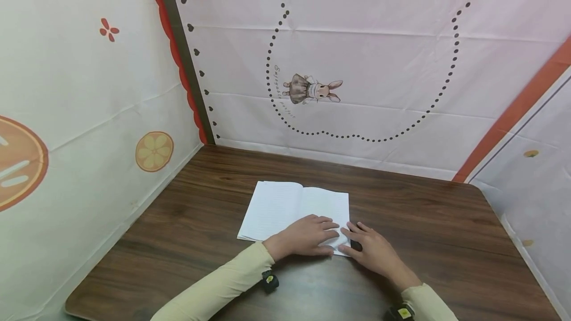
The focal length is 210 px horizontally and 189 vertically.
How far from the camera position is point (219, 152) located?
79.9 cm

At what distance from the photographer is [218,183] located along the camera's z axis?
679mm

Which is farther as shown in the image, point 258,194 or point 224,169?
point 224,169

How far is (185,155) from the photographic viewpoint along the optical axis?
2.411 feet

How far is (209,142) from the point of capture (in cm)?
82.3

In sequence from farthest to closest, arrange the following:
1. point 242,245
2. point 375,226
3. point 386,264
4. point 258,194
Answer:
1. point 258,194
2. point 375,226
3. point 242,245
4. point 386,264

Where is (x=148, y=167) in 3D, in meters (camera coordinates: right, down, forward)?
(-0.394, 0.024, 0.586)

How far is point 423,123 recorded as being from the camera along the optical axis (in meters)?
0.622

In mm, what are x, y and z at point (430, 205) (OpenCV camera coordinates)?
(414, 151, 623)

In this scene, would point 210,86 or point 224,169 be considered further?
point 224,169

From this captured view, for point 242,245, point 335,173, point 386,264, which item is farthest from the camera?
point 335,173

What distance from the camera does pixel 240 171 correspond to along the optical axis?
717mm

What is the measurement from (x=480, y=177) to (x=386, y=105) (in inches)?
16.08

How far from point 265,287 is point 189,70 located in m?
0.669

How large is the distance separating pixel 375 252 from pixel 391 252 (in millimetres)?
33

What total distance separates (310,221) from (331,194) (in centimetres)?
17.9

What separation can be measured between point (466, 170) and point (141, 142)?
970 millimetres

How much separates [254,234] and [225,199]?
0.539ft

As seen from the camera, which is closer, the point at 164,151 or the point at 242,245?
the point at 242,245

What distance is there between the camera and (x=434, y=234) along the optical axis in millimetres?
560

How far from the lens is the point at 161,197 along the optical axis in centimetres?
63.8

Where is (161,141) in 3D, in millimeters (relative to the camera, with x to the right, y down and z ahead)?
(-374, -60, 616)

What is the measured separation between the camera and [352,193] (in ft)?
2.125
